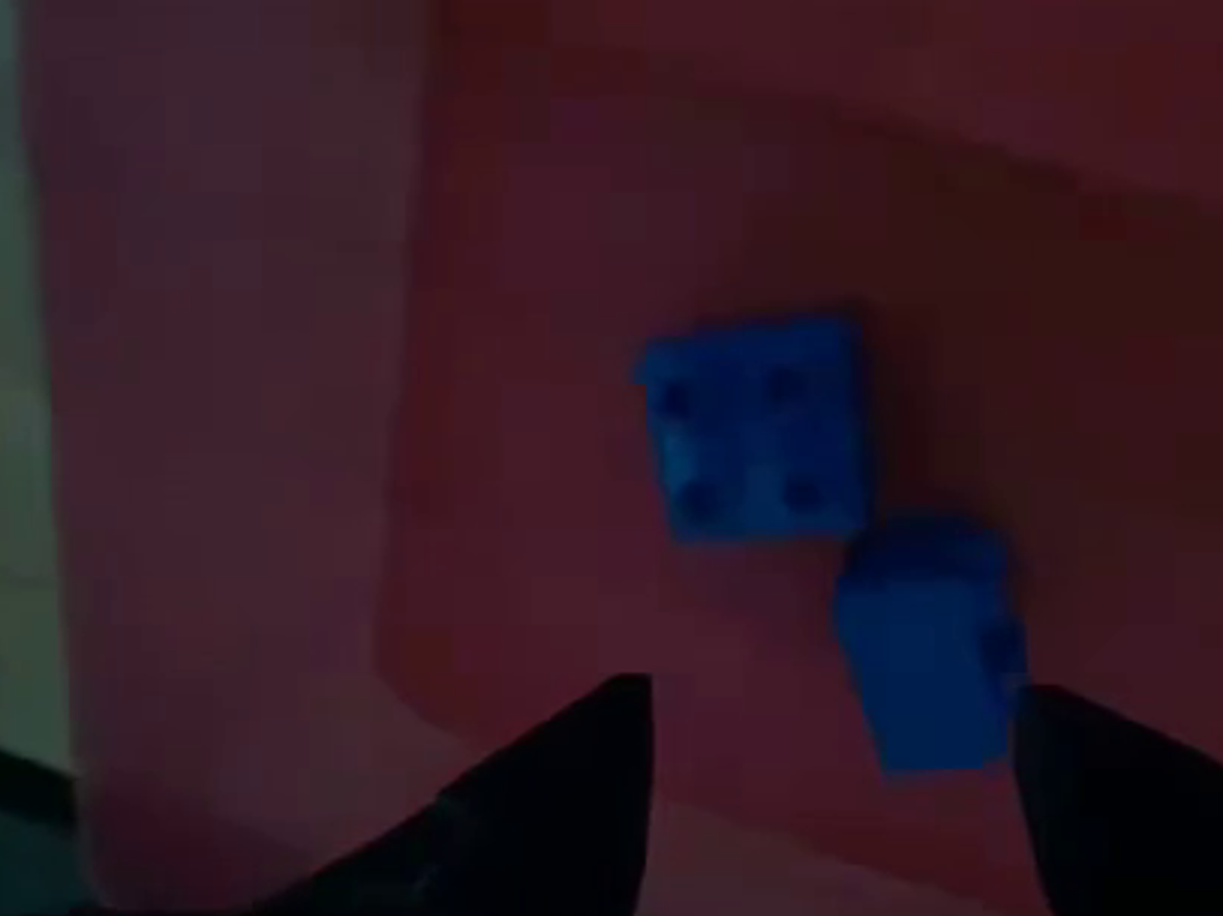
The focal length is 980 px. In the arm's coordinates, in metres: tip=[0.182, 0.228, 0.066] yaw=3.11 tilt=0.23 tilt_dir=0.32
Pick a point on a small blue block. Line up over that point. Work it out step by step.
Small blue block: pixel (758, 409)
Where the gripper would land: (900, 483)
Offset right in the image: about -0.021 m
Offset up in the image: about 0.018 m
Image right, in the arm's axes = (cos(yaw), sin(yaw)) = (cos(3.11), sin(3.11)) = (-1.000, 0.032)
Image up, in the arm's axes = (-sin(yaw), cos(yaw)) = (-0.032, -1.000)
Move = offset right * image right + offset up * image up = -0.021 * (-1.000, 0.032) + 0.018 * (-0.032, -1.000) = (0.020, -0.019) m
New position = tip + move = (0.182, 0.228) + (0.020, -0.019) = (0.202, 0.209) m
Distance to move = sqrt(0.020^2 + (-0.019)^2) = 0.028 m
Lined up before moving (within 0.02 m)? 0.028 >= 0.02, so no
